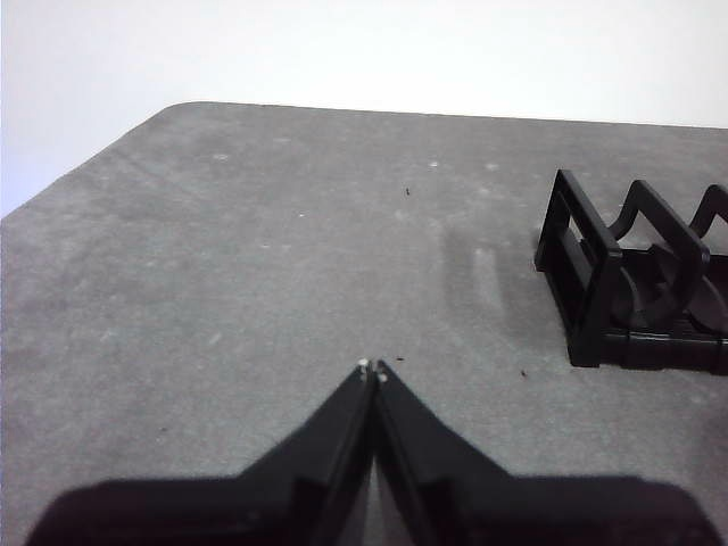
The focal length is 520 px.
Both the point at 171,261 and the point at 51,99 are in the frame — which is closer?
the point at 171,261

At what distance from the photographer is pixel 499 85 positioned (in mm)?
731

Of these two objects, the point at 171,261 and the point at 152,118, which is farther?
the point at 152,118

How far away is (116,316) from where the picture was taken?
1.088ft

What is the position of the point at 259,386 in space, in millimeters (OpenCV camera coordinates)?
(-62, 62, 286)

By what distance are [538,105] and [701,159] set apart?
225 millimetres

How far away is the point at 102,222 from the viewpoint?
439 mm

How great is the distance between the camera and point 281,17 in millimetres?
705

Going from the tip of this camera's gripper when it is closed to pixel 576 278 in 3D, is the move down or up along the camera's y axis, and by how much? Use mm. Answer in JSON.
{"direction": "up", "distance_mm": 24}

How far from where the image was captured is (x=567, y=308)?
33.9 centimetres

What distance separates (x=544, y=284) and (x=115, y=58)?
0.694 metres

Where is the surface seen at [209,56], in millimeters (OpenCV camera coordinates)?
(-231, -309, 737)

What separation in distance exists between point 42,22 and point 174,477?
2.504ft

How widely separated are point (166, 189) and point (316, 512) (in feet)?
1.591

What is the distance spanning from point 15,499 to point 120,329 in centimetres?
11.7

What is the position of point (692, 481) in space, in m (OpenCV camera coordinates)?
(0.150, 0.098, 0.244)

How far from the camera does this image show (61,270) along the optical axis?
375 mm

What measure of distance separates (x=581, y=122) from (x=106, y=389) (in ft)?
2.248

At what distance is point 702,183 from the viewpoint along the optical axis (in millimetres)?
556

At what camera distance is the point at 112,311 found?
336mm

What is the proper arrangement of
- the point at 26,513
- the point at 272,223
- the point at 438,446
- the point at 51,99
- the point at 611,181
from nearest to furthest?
the point at 438,446 < the point at 26,513 < the point at 272,223 < the point at 611,181 < the point at 51,99

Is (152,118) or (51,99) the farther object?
(51,99)

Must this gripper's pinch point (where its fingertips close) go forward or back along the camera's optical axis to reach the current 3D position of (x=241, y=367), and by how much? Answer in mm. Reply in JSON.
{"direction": "forward", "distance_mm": 164}

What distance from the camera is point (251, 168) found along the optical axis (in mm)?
551

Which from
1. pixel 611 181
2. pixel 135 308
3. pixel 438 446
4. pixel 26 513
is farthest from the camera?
pixel 611 181

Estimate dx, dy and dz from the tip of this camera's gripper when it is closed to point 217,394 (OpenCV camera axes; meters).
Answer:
(-0.083, 0.038, 0.147)

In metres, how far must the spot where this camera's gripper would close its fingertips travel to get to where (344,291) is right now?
0.233
